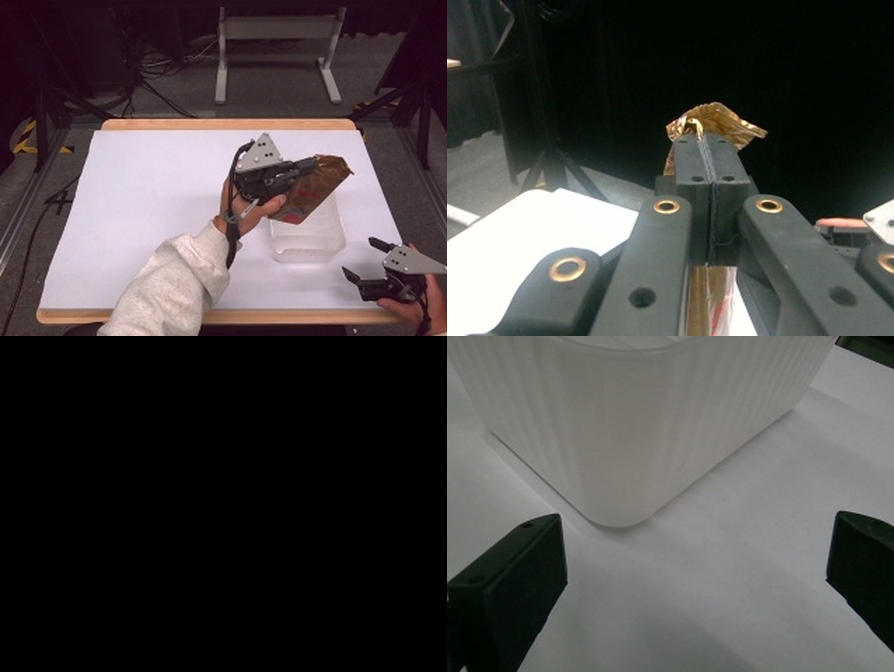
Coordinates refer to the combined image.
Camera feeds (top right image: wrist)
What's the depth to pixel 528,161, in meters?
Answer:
1.491 meters
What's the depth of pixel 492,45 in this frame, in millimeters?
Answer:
2321 millimeters
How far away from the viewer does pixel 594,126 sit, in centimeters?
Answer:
152.6 centimeters
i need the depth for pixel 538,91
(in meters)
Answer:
1.319 meters
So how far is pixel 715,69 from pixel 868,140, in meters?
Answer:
0.582 meters
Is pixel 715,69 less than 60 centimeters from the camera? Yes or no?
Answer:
No
